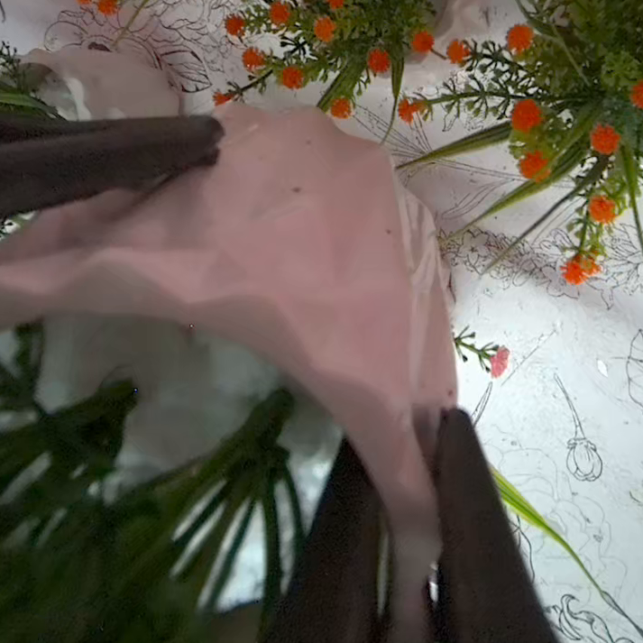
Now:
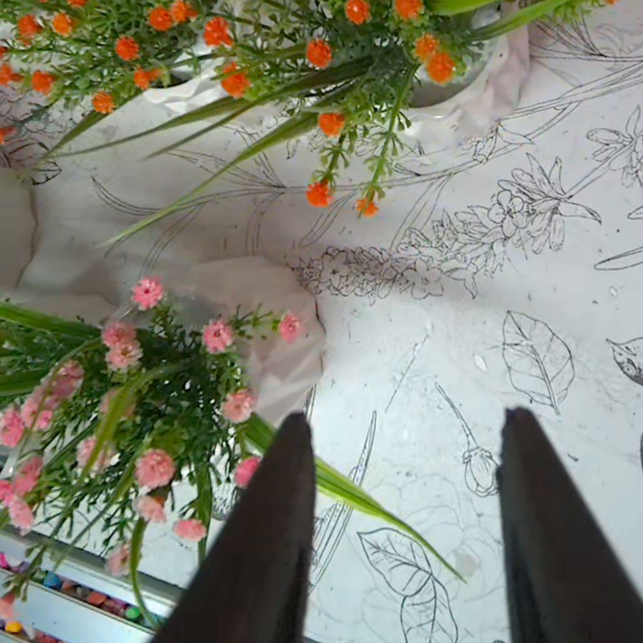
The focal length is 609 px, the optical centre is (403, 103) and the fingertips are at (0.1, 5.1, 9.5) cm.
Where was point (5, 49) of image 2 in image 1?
[247, 26]
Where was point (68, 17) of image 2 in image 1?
[332, 23]
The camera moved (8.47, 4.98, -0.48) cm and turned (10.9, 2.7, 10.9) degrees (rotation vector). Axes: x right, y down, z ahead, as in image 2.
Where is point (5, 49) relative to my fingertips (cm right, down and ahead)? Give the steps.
In image 1: (247, 26)
Lens distortion: small
Corrected for the turn = (247, 26) rotated by (-10.9, -2.7, -10.9) degrees = (215, 175)
Parallax in x = 215 - 5 = 210 px
Pixels from centre = 215 - 403 = -188 px
Depth = (focal length * move right - pixels from centre * move ahead) / parallax = (609 * 8.47 - (-188) * (-0.48)) / 210 = (5158.23 - 90.24) / 210 = 5067.99 / 210 = 24.1 cm
Right of the camera = (x - centre x) * depth / focal length = (5 - 403) * 24.1 / 609 = -15.8 cm
Down from the camera = (y - centre y) * depth / focal length = (49 - 103) * 24.1 / 609 = -2.1 cm
Offset = (right, down, depth) - fingertips = (-15.8, -2.1, 24.1) - (0.1, 5.1, 9.5) = (-15.9, -7.2, 14.6) cm
Would the fingertips close on that exact spot? no
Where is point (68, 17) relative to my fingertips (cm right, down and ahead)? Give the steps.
In image 1: (332, 23)
Lens distortion: small
Corrected for the turn = (332, 23) rotated by (-10.9, -2.7, -10.9) degrees = (300, 156)
Parallax in x = 300 - 68 = 232 px
Pixels from centre = 300 - 403 = -103 px
Depth = (focal length * move right - pixels from centre * move ahead) / parallax = (609 * 8.47 - (-103) * (-0.48)) / 232 = (5158.23 - 49.44) / 232 = 5108.79 / 232 = 22.0 cm
Right of the camera: about -12.1 cm
Down from the camera: about -2.9 cm
Offset = (right, down, depth) - fingertips = (-12.1, -2.9, 22.0) - (0.1, 5.1, 9.5) = (-12.2, -8.0, 12.5) cm
Would the fingertips close on that exact spot? no
